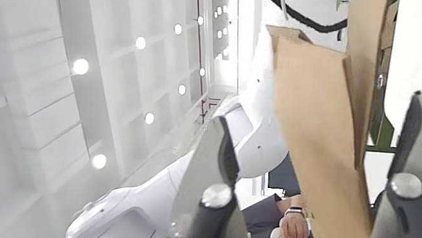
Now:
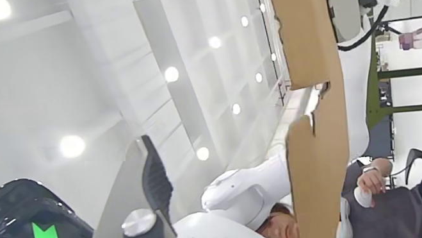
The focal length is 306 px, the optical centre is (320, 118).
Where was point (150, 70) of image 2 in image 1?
[54, 56]
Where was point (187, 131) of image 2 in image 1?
[85, 132]
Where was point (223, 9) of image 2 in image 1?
[158, 12]
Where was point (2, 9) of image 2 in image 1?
out of view
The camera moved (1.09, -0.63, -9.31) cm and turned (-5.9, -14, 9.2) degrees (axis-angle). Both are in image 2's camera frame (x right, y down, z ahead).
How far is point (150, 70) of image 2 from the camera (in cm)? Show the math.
In image 1: (54, 56)
Lens distortion: too large to triangulate
Depth ~ 502.4 cm
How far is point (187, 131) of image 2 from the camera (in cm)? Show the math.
In image 1: (85, 132)
Lens distortion: too large to triangulate
Depth ~ 577.3 cm
